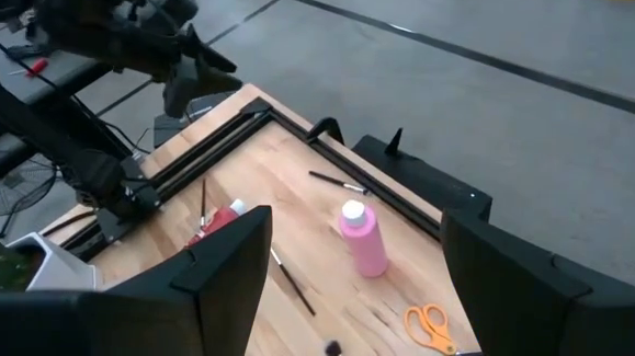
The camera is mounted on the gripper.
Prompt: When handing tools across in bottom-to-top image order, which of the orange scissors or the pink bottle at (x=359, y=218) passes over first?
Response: The orange scissors

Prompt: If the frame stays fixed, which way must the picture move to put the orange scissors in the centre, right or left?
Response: Left

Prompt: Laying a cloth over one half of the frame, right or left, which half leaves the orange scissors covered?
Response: Right

